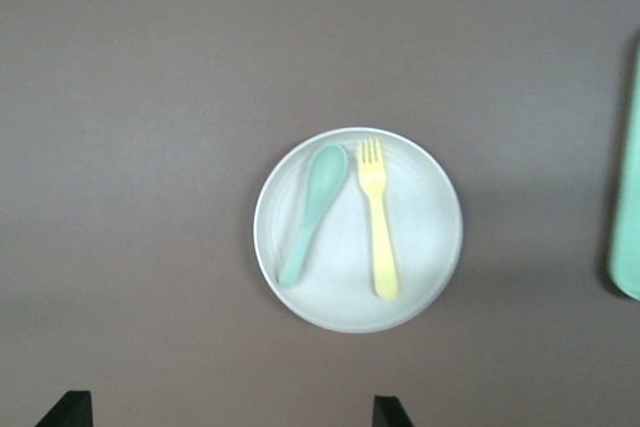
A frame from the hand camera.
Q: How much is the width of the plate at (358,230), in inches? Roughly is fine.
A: ~8 in.
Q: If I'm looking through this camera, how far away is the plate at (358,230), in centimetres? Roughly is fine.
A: ~49 cm.
